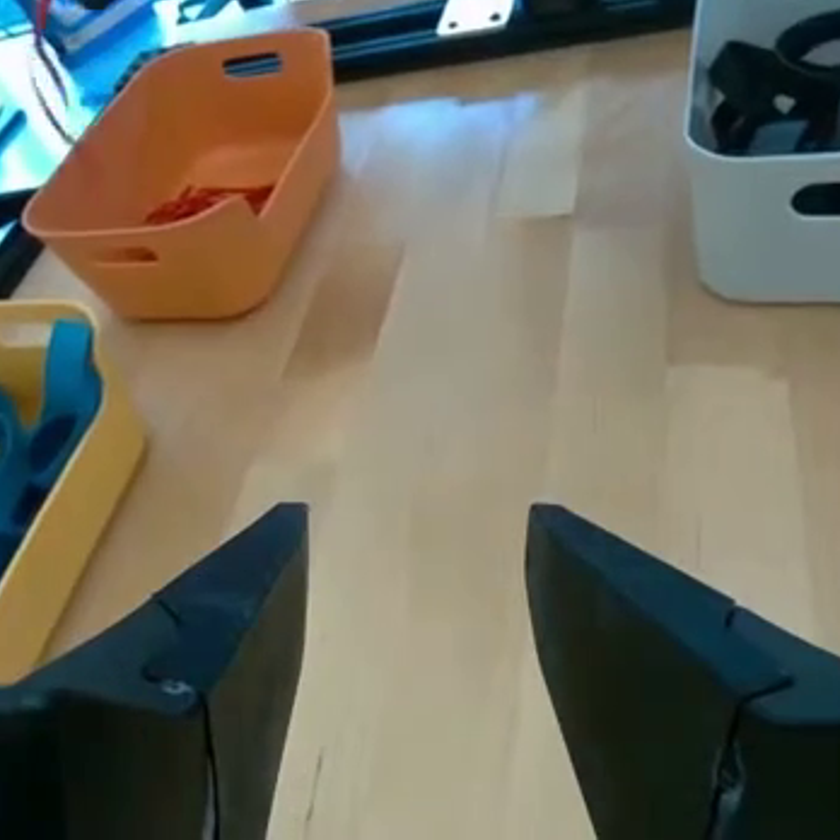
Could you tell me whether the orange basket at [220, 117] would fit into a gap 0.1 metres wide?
No.
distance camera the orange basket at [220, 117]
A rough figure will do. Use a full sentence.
The orange basket at [220, 117] sits 0.56 metres from the camera.
